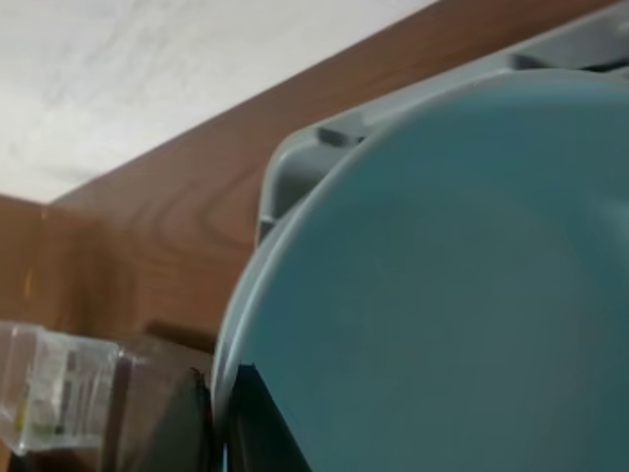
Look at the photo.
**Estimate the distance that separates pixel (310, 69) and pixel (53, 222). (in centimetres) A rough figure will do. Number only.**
78

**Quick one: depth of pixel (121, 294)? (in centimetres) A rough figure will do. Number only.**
68

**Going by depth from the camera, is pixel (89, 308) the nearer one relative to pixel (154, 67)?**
no

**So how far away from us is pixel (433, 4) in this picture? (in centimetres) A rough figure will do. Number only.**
36

